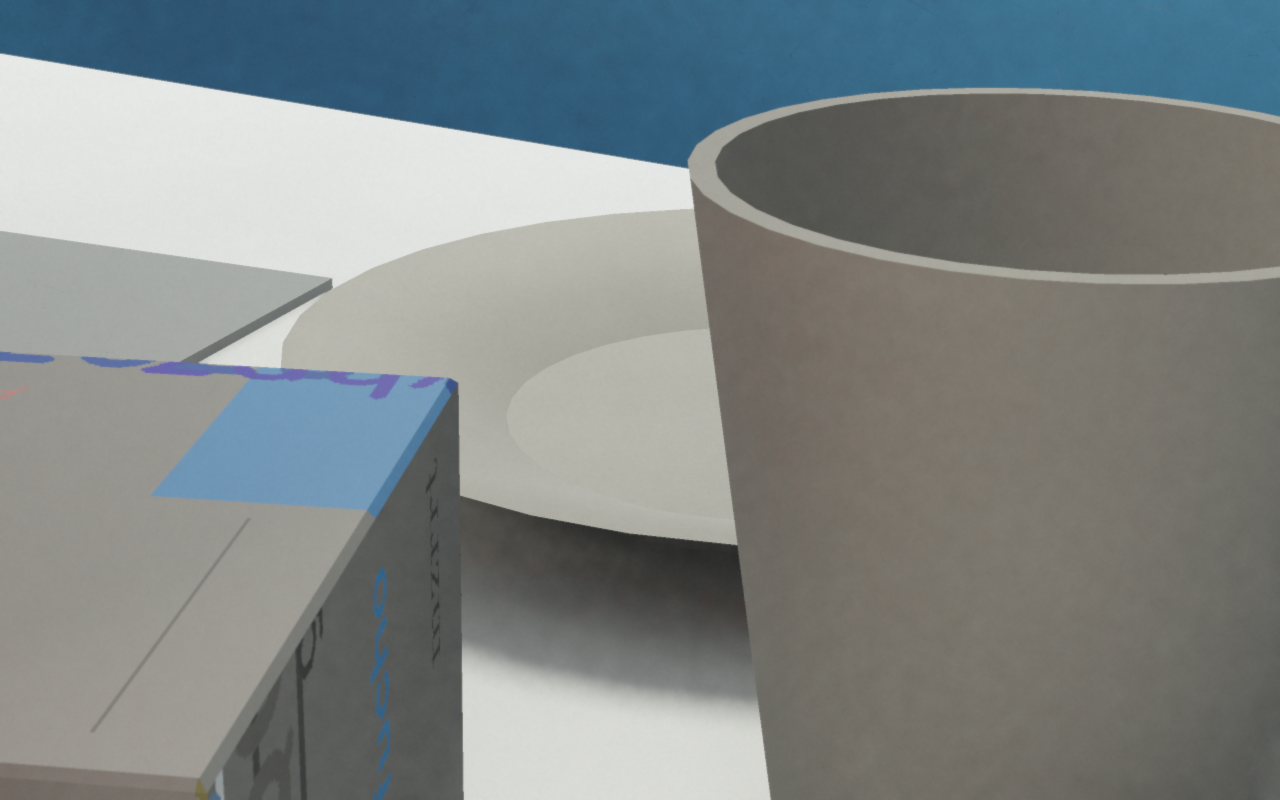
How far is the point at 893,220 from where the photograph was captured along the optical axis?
0.31 meters

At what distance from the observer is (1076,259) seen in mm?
310

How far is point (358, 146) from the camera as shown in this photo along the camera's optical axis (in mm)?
615

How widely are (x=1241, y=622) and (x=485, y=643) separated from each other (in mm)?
127

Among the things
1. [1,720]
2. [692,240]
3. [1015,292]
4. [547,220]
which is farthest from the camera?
[547,220]

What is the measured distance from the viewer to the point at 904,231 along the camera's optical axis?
30.7 cm

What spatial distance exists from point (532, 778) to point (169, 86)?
0.40m

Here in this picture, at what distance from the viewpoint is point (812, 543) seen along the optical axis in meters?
0.26

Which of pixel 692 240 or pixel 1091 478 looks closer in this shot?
pixel 1091 478

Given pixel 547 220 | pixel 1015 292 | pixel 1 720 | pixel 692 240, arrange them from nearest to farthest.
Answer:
pixel 1 720, pixel 1015 292, pixel 692 240, pixel 547 220

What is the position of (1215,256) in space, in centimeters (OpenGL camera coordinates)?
(7.0, 1.7, -30.1)

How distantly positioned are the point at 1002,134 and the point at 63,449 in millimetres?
124

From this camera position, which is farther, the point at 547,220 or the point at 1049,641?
the point at 547,220

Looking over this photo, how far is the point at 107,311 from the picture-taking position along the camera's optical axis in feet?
1.58

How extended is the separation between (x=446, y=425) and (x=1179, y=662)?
0.264ft

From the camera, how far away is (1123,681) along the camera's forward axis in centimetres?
25.4

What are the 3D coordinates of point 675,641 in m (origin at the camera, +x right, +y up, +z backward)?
(0.005, -0.034, -0.352)

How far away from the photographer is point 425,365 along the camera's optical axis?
43.0 centimetres

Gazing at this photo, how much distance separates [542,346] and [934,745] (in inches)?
8.03

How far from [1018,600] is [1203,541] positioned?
19mm

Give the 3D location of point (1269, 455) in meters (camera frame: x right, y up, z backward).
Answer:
(0.062, -0.005, -0.246)

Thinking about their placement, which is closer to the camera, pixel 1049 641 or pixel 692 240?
pixel 1049 641

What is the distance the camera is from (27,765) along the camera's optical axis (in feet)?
0.61
